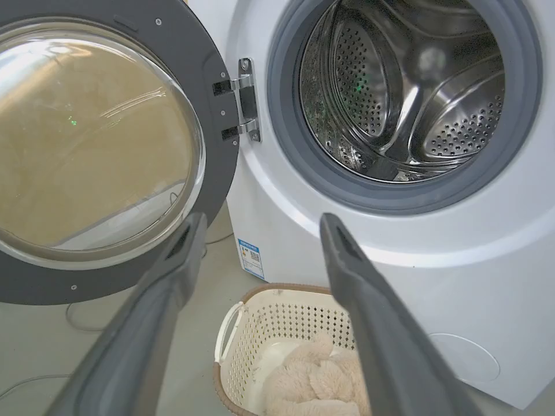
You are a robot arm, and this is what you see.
Camera distance of the door at (62, 145)? Answer in a sentence.
Answer: Looking through the camera, the door at (62, 145) is about 31.5 cm away.
What's the distance to the point at (88, 304) from the camera position? Answer in a sentence.
Answer: The point at (88, 304) is at a depth of 74.3 cm.
What is the distance between the door at (62, 145) and the point at (461, 189), measured point to point? Answer in a sentence.
Answer: The estimated distance from the point at (461, 189) to the door at (62, 145) is 49.1 cm.
Tell me how far into the scene the point at (267, 93) sits, measured from the camera. Answer in a sentence.
Answer: The camera's distance to the point at (267, 93) comes out to 46.1 cm.
Is it the point at (9, 146) or the point at (322, 179) that's closer to the camera? Answer in a sentence.
Answer: In the depth comparison of the point at (9, 146) and the point at (322, 179), the closer one is the point at (9, 146).
Let me know the depth of the point at (391, 56). Answer in a sentence.
Answer: In this image, the depth of the point at (391, 56) is roughly 67.1 cm.
